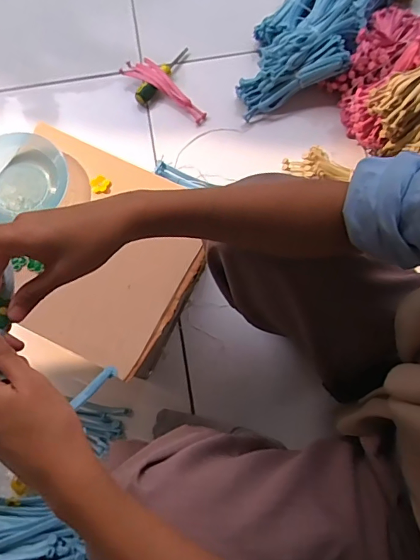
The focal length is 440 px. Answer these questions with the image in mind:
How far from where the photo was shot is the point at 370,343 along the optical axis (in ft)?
1.455

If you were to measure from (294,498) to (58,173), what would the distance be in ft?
1.431

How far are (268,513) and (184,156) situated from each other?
2.050ft

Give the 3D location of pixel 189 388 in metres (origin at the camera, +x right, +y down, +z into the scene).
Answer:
(-0.034, 0.176, 0.714)

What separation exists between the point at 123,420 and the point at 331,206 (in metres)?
0.499

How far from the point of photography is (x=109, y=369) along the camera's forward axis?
47.5 cm

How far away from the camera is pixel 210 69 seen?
85.0 cm

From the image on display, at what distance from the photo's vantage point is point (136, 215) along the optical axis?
314mm

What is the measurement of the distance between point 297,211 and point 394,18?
0.687 metres

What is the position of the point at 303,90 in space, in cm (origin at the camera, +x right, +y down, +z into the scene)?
(17.2, -34.9, 80.1)

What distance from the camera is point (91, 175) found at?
543 mm

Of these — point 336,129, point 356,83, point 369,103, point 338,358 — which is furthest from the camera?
point 336,129

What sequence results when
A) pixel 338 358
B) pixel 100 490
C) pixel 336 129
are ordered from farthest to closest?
1. pixel 336 129
2. pixel 338 358
3. pixel 100 490

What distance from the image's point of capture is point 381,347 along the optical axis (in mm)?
444

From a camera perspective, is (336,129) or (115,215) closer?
(115,215)

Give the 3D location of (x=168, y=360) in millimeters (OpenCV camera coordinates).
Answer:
(-69, 132, 721)

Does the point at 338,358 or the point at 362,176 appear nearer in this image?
the point at 362,176

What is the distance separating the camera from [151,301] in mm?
504

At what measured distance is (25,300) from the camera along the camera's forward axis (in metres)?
0.316

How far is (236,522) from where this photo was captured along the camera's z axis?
330 millimetres

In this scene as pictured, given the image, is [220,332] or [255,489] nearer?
[255,489]

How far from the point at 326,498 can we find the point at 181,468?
0.138 metres

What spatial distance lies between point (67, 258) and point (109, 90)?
69.0 cm
